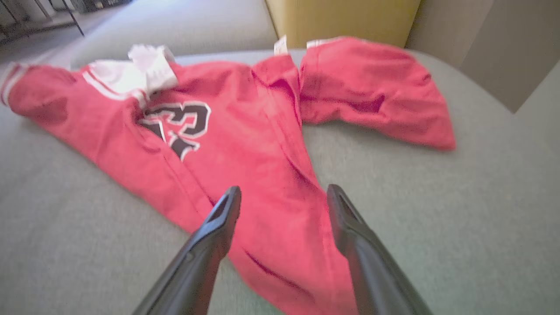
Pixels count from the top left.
### The surface at (222, 148) or the surface at (408, 237): which one is nearer the camera?
1) the surface at (408, 237)
2) the surface at (222, 148)
1) the surface at (408, 237)

### The surface at (393, 114) or the surface at (244, 73): which one is nearer the camera?
1) the surface at (393, 114)
2) the surface at (244, 73)
1) the surface at (393, 114)

### The surface at (367, 49) or the surface at (377, 185): which one is nearer the camera?
1) the surface at (367, 49)
2) the surface at (377, 185)
2) the surface at (377, 185)

### What's the camera depth reading for the surface at (301, 112)?
1) 4.1 in
2) 2.0 in
3) 18.4 in
4) 8.7 in
4) 8.7 in

### What distance separates the surface at (244, 73) from the surface at (367, 49)?
1) 1.5 in
2) 6.0 in
3) 3.0 in
2) 6.0 in

